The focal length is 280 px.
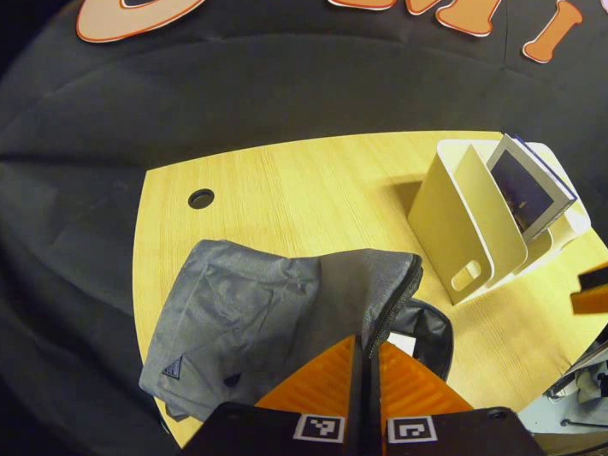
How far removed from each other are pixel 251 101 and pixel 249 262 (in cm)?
36.2

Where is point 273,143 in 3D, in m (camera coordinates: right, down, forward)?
(-0.081, -0.231, 0.634)

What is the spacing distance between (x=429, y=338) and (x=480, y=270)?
0.148m

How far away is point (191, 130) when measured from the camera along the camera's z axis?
531mm

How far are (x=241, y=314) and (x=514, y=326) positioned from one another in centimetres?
47.9

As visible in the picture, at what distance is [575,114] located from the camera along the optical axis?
58.5 cm

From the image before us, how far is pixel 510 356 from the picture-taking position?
0.328 meters

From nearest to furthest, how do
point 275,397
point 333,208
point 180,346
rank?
point 275,397
point 180,346
point 333,208

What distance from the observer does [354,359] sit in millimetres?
110

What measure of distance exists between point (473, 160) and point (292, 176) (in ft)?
1.197

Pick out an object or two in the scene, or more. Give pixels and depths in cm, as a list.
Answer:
- wooden table [295, 185]: 56.5 cm
- bookshelf [463, 225]: 34.4 cm
- grey schoolbag [244, 310]: 38.2 cm

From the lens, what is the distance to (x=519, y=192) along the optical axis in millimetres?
341

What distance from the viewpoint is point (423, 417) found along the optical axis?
0.058 m

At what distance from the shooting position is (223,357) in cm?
33.8

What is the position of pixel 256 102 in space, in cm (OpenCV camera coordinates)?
(-11.0, -29.2, 50.9)

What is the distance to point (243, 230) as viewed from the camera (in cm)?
49.6

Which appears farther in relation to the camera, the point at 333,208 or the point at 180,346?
the point at 333,208

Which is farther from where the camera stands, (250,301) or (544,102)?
(544,102)
